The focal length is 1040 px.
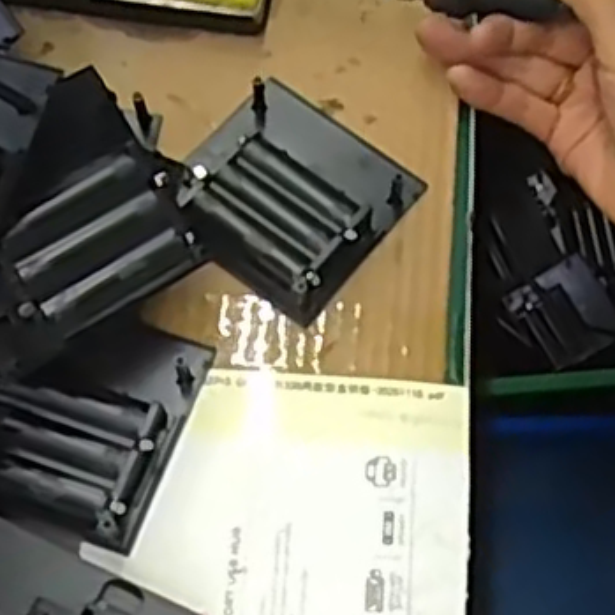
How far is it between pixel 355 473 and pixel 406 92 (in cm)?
16.2

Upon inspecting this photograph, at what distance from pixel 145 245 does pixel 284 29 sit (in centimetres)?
14.3

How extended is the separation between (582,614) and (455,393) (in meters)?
0.84

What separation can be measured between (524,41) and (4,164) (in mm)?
215

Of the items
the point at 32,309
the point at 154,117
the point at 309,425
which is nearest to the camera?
the point at 32,309

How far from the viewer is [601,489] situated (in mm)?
1124

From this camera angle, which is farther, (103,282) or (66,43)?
(66,43)

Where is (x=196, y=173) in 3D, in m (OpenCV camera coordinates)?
(-0.041, -0.050, 0.398)

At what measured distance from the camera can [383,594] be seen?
0.35 meters

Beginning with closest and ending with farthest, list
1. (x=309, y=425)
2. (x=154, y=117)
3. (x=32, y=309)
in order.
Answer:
(x=32, y=309)
(x=309, y=425)
(x=154, y=117)

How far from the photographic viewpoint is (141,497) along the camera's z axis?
368mm

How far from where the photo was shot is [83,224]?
0.35 m

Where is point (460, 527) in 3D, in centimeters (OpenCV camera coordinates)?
(5.4, 7.7, 36.3)

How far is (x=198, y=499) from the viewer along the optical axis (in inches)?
14.49

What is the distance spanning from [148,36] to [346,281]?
0.14m

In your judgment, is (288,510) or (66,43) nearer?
(288,510)

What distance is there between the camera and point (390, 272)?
1.316ft

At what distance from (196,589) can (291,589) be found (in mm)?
31

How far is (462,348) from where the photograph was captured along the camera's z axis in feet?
1.29

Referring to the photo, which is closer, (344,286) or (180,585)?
(180,585)

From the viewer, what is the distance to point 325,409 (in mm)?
379

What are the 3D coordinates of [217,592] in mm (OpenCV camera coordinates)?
(-29, 95, 355)

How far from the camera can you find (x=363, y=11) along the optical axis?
45.2cm
